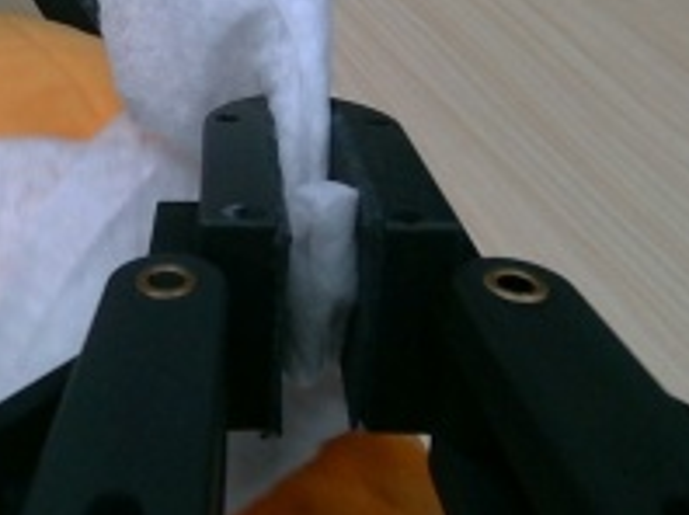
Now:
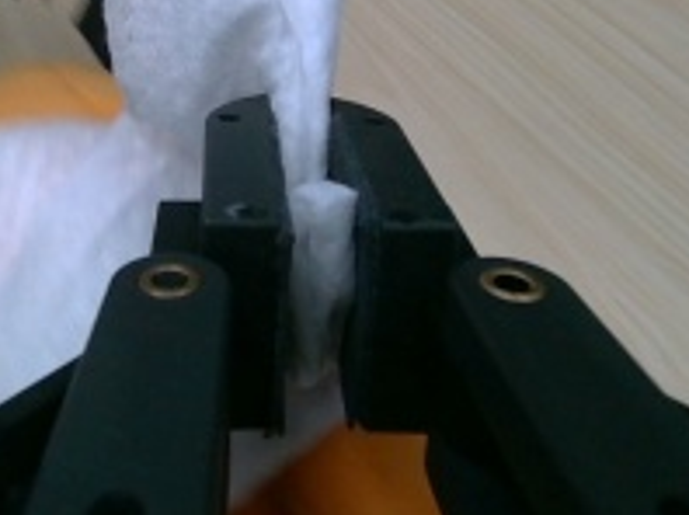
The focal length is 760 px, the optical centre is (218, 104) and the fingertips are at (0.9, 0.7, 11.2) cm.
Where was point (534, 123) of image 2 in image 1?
[466, 111]
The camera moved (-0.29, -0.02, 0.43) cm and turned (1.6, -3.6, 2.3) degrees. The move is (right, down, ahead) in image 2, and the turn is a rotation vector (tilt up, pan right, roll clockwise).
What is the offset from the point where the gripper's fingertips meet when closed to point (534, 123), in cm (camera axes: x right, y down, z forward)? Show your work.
Same point in image 1: (466, 111)
Lens distortion: small
With the camera's turn undone = (466, 111) rotated by (-1.6, 3.6, -2.3) degrees = (521, 121)
Disparity in x = 521 − 534 = -13 px
Pixels from centre = 521 − 218 = 303 px
Depth = (focal length × move right − pixels from centre × move ahead) / disparity = (760 × (-0.29) − 303 × 0.43) / (-13) = (-220.4 − 130.29) / (-13) = -350.69 / (-13) = 27.0 cm
Right of the camera = (x − centre x) × depth / focal length = (534 − 218) × 27.0 / 760 = 11.2 cm
Down from the camera = (y − centre y) × depth / focal length = (123 − 104) × 27.0 / 760 = 0.7 cm
Offset = (right, down, depth) − fingertips = (11.2, 0.7, 27.0) − (0.9, 0.7, 11.2) = (10.3, 0.0, 15.8) cm
Between the fingers? no
